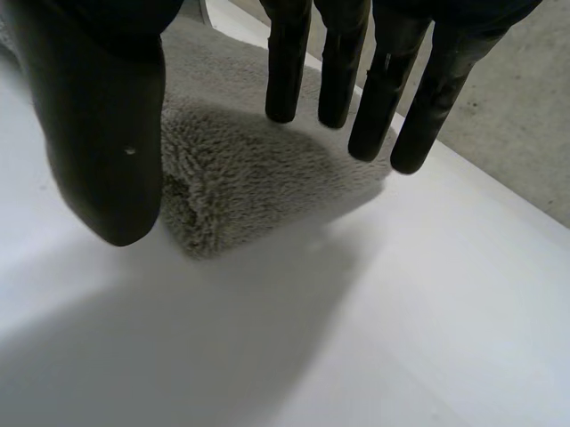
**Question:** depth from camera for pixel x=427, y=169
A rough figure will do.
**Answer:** Pixel x=427, y=169 lies at roughly 46 centimetres from the camera.

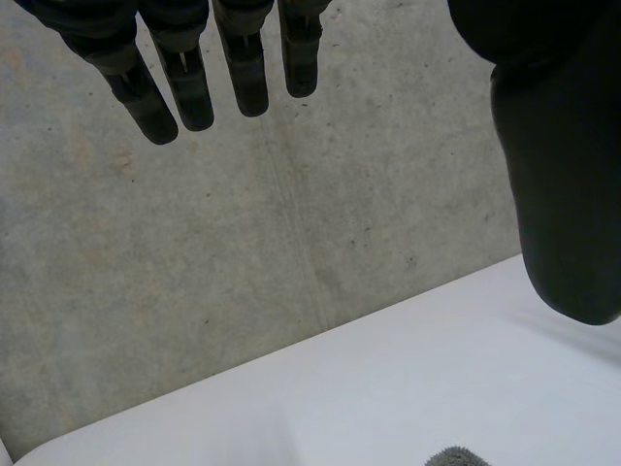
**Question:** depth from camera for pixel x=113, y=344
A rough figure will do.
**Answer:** Pixel x=113, y=344 lies at roughly 65 centimetres from the camera.

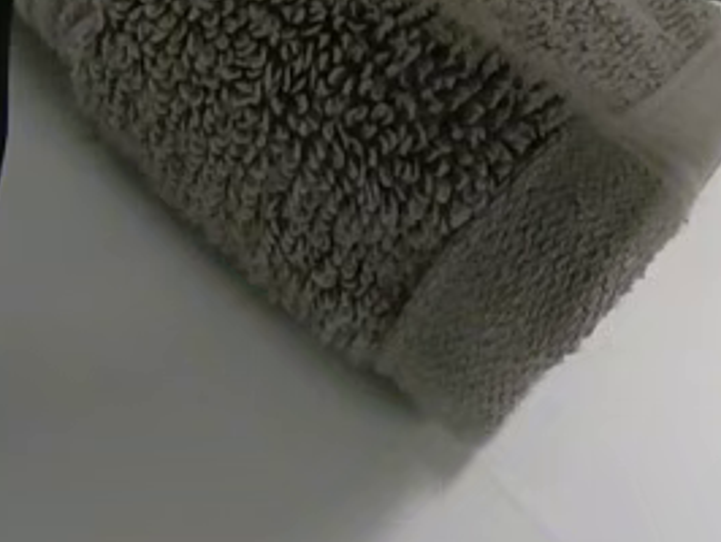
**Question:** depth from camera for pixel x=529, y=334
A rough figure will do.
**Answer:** Pixel x=529, y=334 lies at roughly 12 centimetres from the camera.

